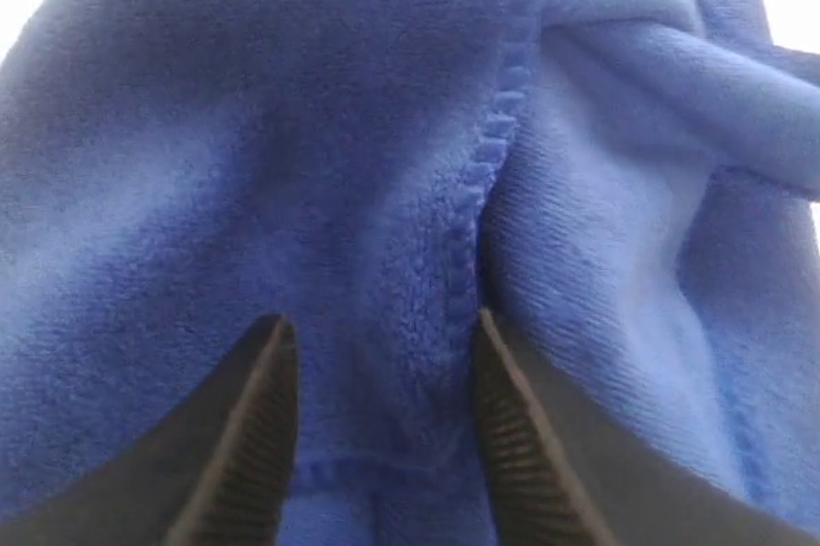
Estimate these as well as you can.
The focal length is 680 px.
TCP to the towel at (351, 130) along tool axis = 23mm
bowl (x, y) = not visible
